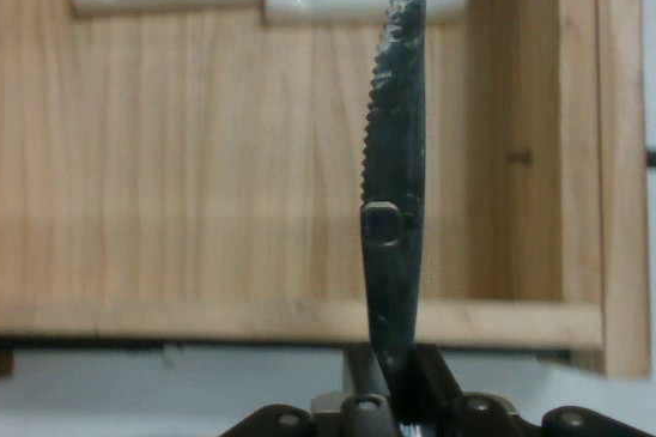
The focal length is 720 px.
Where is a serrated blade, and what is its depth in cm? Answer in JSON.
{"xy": [399, 113], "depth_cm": 16.9}
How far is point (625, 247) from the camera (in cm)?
28.2
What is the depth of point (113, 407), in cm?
40.2
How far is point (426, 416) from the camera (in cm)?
15.6
